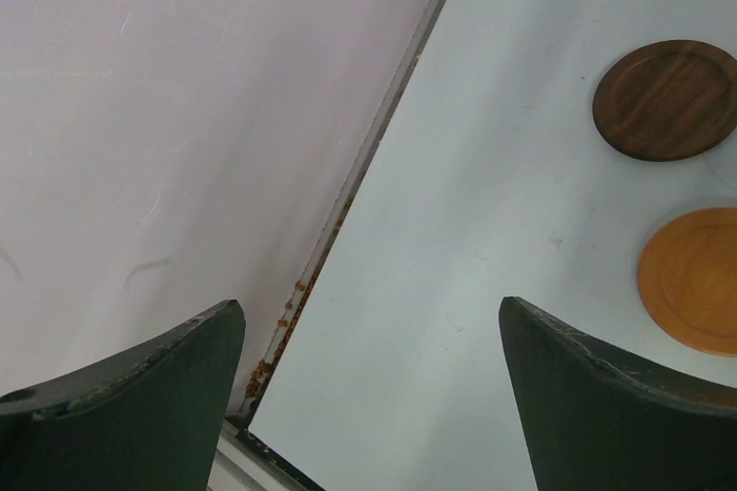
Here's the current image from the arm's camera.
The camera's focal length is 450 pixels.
How far do the fingertips need to slide left or right to match up with the tan coaster seen at (707, 279)?
[a] right by 20.1 centimetres
[b] left by 20.1 centimetres
a
How far ahead along the tool axis is the tan coaster seen at (707, 279) from the TCP?
[a] 15.7 centimetres
[b] 31.3 centimetres
[c] 62.2 centimetres
[d] 7.9 centimetres
d
